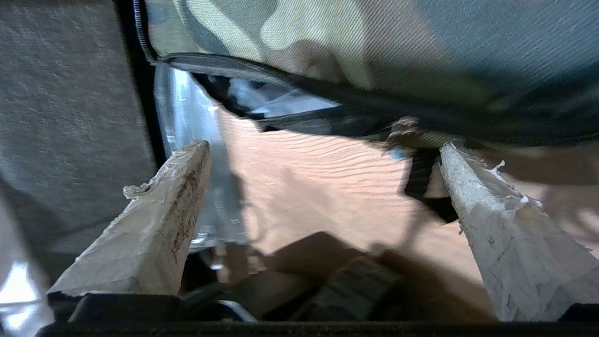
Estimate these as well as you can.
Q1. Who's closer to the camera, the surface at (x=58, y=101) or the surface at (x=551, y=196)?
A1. The surface at (x=551, y=196)

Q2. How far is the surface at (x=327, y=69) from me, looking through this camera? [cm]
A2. 15.1 cm

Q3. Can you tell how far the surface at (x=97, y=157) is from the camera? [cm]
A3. 51.2 cm

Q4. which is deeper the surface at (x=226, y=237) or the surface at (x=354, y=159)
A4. The surface at (x=226, y=237)

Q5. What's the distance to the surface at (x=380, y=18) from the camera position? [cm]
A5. 12.4 cm

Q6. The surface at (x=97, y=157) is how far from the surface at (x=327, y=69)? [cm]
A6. 51.1 cm

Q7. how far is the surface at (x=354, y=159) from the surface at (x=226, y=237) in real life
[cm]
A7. 38.1 cm

